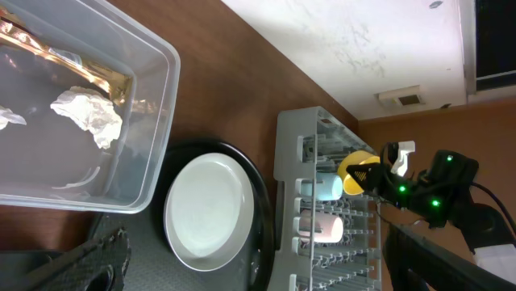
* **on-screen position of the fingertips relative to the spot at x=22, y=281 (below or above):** above
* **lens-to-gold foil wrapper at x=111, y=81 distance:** 31.0 cm
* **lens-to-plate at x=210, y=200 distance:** 44.8 cm
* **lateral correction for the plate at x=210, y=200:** left
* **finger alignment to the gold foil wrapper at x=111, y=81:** left 17.5 cm; up 0.5 cm
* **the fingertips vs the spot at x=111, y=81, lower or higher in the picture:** lower
